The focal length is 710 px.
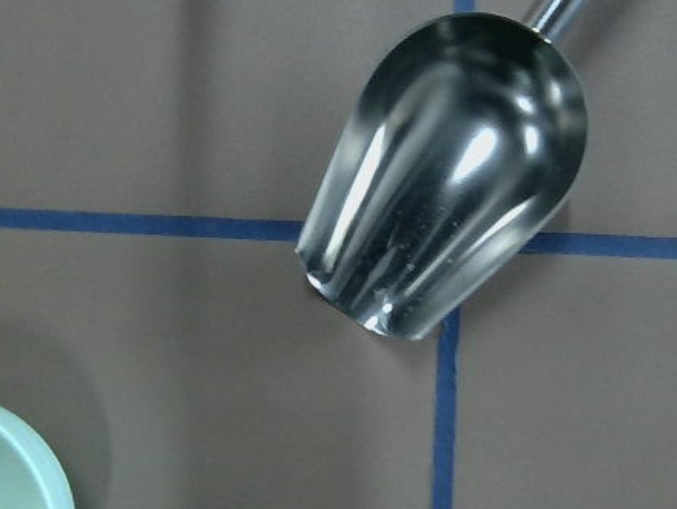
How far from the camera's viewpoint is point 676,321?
32.2 centimetres

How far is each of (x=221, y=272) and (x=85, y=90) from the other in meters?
0.115

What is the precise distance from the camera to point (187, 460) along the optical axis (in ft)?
1.149

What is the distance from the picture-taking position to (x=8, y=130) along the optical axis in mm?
365

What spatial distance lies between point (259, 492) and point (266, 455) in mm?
18

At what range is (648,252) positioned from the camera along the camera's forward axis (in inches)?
12.77

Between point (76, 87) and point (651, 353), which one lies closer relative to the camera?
point (651, 353)

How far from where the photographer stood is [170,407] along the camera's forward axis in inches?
13.85

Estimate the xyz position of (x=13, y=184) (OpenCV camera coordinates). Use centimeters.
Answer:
(-16.4, -3.5, 36.4)

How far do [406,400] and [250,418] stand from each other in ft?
0.249

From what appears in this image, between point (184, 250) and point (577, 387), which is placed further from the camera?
point (184, 250)

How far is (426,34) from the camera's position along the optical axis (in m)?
0.297

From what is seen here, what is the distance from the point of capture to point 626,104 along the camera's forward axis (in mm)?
327

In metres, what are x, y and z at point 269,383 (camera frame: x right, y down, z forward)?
(-0.033, 0.062, 0.346)

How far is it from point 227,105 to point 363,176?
84 mm

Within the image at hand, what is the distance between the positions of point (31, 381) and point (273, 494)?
0.134m

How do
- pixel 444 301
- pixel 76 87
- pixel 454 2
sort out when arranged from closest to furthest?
1. pixel 444 301
2. pixel 454 2
3. pixel 76 87

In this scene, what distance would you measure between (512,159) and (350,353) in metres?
0.118

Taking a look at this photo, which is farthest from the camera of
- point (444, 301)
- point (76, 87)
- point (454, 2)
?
point (76, 87)

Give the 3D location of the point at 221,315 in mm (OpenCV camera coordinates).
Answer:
(-57, 30, 350)

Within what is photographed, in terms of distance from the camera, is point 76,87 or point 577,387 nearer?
point 577,387

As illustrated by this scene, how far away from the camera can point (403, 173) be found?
0.315m

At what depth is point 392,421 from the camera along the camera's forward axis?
1.109 feet
